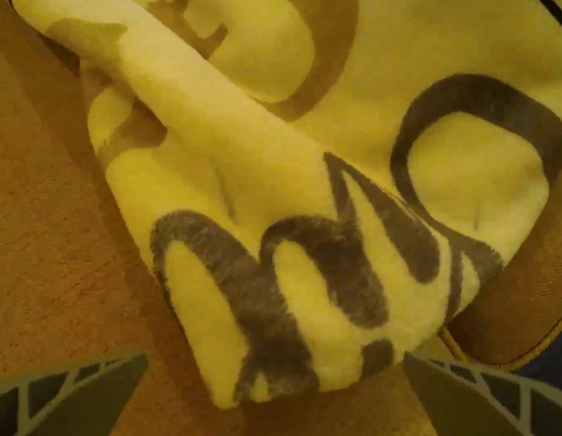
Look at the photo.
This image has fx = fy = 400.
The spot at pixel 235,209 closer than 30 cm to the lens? Yes.
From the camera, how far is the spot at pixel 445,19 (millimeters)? Looks like 196 mm.
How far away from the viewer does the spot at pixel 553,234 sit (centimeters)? 22.3 cm or so.
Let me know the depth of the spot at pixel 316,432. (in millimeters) 164 mm or so.
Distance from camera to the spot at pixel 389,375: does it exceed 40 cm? No.
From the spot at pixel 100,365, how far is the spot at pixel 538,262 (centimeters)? I get 23.6 cm.
